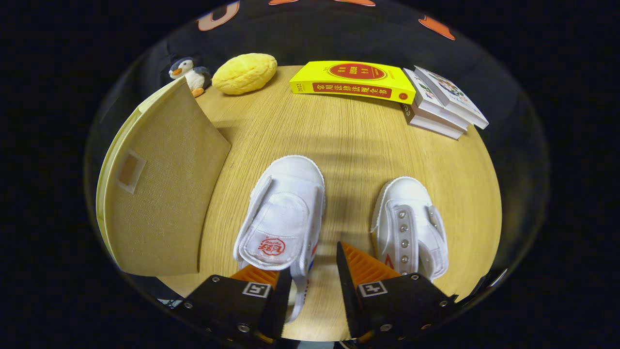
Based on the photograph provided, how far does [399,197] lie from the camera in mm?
155

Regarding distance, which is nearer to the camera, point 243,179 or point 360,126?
point 243,179

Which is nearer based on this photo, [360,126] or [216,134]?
[216,134]

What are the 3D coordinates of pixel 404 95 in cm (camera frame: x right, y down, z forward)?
(17.5, -19.1, 22.9)

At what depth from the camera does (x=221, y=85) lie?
253mm

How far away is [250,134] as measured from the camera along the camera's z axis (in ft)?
0.830

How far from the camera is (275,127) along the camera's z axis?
257mm

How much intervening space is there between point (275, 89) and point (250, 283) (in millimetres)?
407

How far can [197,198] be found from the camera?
175mm

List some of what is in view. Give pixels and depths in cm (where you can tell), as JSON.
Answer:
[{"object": "round wooden table", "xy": [358, 145], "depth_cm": 23.7}, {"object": "storage box", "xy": [159, 184]}, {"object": "toy penguin", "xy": [189, 73]}, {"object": "yellow bun-shaped cushion", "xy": [244, 72], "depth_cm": 23.8}, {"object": "yellow book", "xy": [353, 80], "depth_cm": 24.2}]

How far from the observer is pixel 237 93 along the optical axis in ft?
0.956

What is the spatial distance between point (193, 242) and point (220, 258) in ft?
0.156

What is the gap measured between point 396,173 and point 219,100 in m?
0.457

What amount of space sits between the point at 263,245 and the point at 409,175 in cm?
22.2

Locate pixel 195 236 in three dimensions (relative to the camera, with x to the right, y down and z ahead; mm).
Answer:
(-171, 92, 165)

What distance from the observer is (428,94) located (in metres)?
0.224

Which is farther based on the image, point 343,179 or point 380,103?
point 380,103

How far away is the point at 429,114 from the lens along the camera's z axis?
231 millimetres
